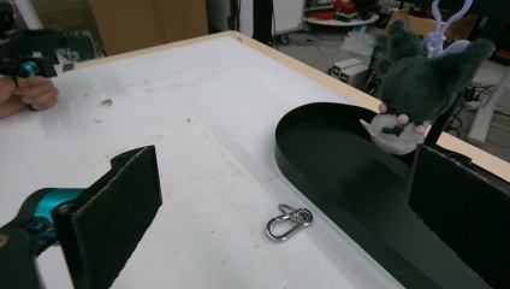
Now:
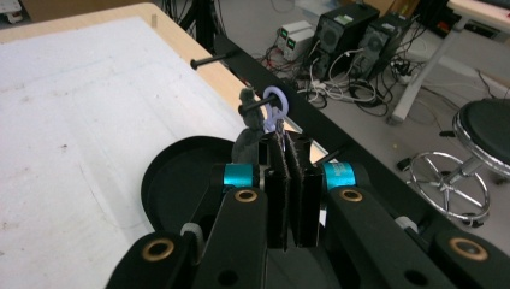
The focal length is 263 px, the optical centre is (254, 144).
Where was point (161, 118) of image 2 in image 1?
[270, 100]
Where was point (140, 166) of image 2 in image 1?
[261, 133]
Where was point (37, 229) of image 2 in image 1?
[179, 179]
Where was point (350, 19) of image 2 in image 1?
hidden
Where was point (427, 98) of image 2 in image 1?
[505, 122]
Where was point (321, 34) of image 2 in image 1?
[376, 65]
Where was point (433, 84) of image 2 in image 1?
[507, 108]
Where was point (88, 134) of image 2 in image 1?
[207, 111]
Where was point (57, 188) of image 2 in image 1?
[189, 149]
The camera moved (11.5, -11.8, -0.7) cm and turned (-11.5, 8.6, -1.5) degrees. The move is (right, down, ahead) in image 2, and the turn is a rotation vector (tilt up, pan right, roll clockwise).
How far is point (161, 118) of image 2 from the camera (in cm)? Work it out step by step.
In image 1: (270, 100)
Lens distortion: small
With the camera's turn undone = (270, 100) rotated by (11.5, -8.6, 1.5) degrees = (232, 43)
Parallax in y = 43 − 118 = -75 px
Pixels from centre = 43 − 144 = -101 px
Depth = (focal length × move down − pixels from centre × move ahead) ÷ parallax = (263 × (-11.8) − (-101) × (-0.7)) ÷ (-75) = (-3103.4 − 70.7) ÷ (-75) = -3174.1 ÷ (-75) = 42.3 cm
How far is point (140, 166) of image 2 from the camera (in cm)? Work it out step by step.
In image 1: (261, 133)
Lens distortion: small
With the camera's turn undone = (261, 133) rotated by (11.5, -8.6, 1.5) degrees = (222, 78)
Parallax in y = 78 − 166 = -88 px
Pixels from centre = 78 − 144 = -66 px
Depth = (focal length × move down − pixels from centre × move ahead) ÷ parallax = (263 × (-11.8) − (-66) × (-0.7)) ÷ (-88) = (-3103.4 − 46.2) ÷ (-88) = -3149.6 ÷ (-88) = 35.8 cm
